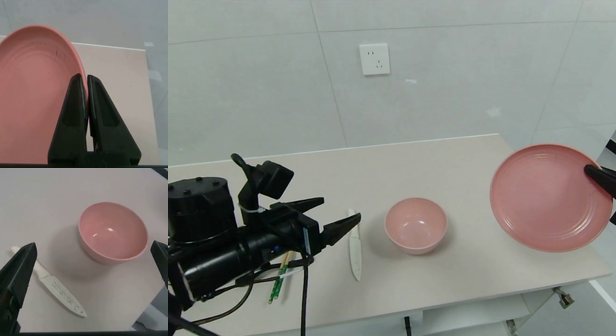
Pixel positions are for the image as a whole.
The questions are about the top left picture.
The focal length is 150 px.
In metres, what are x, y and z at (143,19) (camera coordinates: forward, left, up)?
(0.555, -0.209, 0.229)

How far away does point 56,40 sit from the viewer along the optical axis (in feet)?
0.492

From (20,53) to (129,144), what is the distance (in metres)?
0.156

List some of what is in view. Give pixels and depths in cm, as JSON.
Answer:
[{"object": "plate", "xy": [25, 93], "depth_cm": 17.0}]

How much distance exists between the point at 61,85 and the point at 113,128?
0.259 feet

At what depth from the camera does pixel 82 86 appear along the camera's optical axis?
0.110m

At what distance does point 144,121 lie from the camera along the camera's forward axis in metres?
0.437

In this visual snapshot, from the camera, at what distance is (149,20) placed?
554 mm

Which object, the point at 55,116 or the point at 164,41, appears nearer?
the point at 55,116

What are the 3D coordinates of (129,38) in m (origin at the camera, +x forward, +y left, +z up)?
(0.612, -0.176, 0.178)

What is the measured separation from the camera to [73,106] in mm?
94

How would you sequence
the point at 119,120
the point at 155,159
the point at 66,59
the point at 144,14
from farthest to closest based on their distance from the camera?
1. the point at 144,14
2. the point at 155,159
3. the point at 66,59
4. the point at 119,120

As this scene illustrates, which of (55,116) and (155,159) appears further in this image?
(155,159)

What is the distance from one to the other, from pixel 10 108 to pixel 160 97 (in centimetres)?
76.1

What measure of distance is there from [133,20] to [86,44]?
204 millimetres

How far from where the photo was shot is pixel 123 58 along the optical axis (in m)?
0.610

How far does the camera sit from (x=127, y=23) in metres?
0.574

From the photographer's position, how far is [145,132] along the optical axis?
1.361 ft
